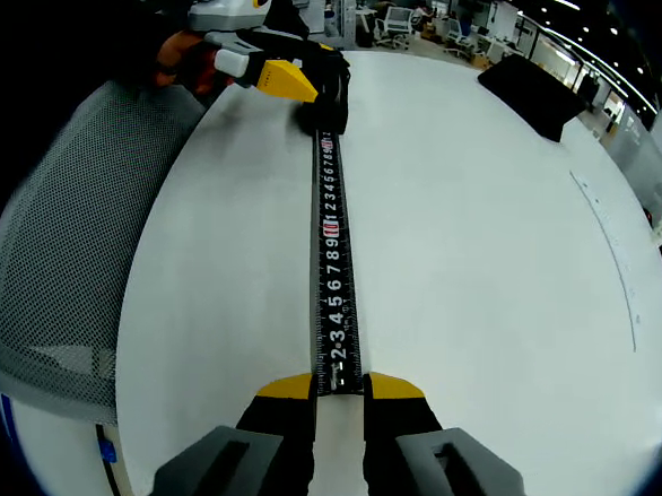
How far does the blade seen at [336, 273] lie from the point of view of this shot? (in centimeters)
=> It's roughly 13.2 centimeters from the lens.
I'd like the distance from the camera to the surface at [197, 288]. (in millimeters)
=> Roughly 155 millimeters.
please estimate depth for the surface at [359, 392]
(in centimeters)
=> The depth is 10.2 centimeters.
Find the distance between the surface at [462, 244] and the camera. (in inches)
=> Approximately 6.4 inches.
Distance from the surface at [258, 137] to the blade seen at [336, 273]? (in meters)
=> ~0.199 meters
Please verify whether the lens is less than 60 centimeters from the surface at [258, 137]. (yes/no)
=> Yes.
